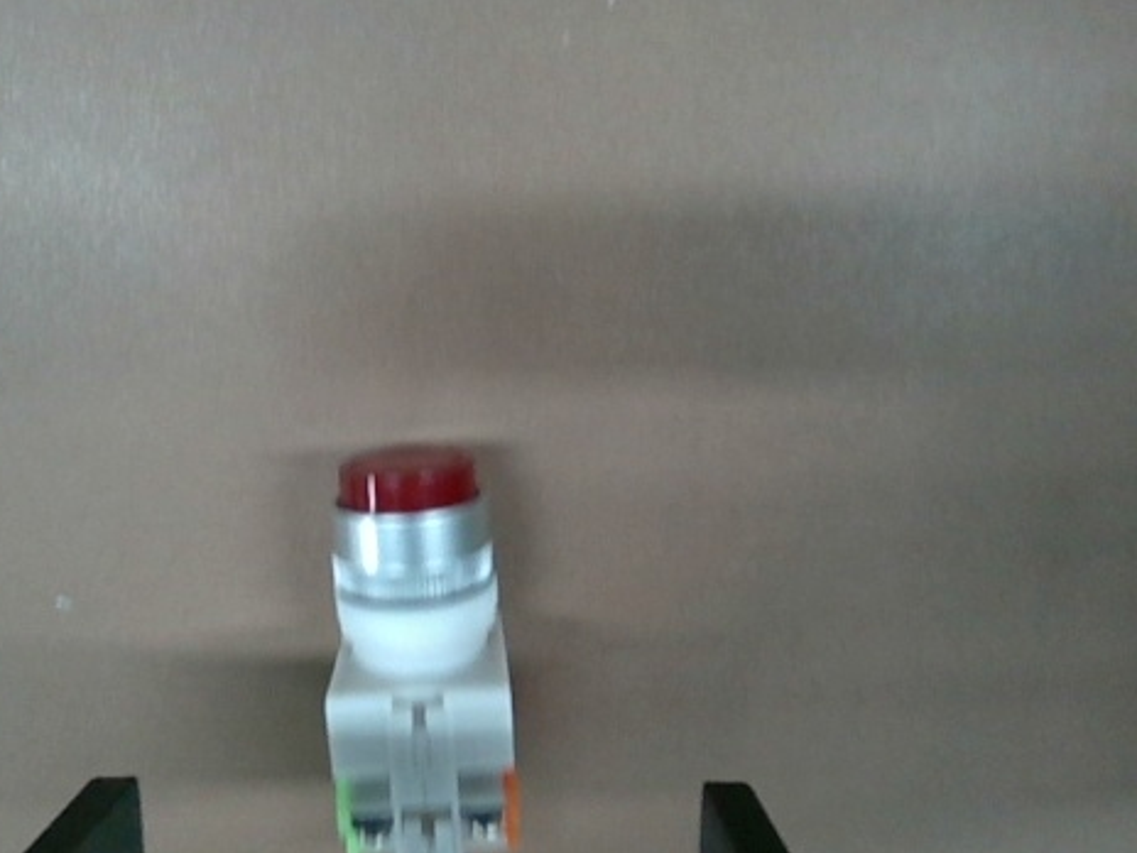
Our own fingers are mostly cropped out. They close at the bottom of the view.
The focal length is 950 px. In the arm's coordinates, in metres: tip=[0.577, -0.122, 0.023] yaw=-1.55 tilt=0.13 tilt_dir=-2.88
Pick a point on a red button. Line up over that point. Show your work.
Red button: pixel (415, 685)
Where the gripper would land: (421, 835)
Gap right in the image ≈ 0.001 m
Gap up in the image ≈ 0.029 m
Image right, in the arm's axes = (cos(yaw), sin(yaw)) = (cos(-1.55), sin(-1.55)) = (0.021, -1.000)
Image up, in the arm's axes = (-sin(yaw), cos(yaw)) = (1.000, 0.021)
Move = gap right · image right + gap up · image up = 0.001 · (0.021, -1.000) + 0.029 · (1.000, 0.021) = (0.029, 0.000) m
Target = tip + move = (0.577, -0.122) + (0.029, 0.000) = (0.606, -0.122) m
Length of the move = √(0.029² + 0.000²) = 0.029 m
Lined up to begin with (within 0.02 m)? 0.029 ≥ 0.02, so no
